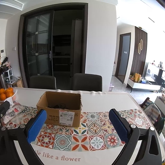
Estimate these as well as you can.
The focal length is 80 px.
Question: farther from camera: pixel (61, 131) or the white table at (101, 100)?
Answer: The white table at (101, 100)

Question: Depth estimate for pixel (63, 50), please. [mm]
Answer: 3231 mm

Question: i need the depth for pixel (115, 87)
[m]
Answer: 2.650 m

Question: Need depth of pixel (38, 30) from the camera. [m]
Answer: 1.227 m

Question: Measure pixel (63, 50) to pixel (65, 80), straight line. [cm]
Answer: 146.0 cm

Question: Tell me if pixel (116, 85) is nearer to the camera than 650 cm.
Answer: Yes

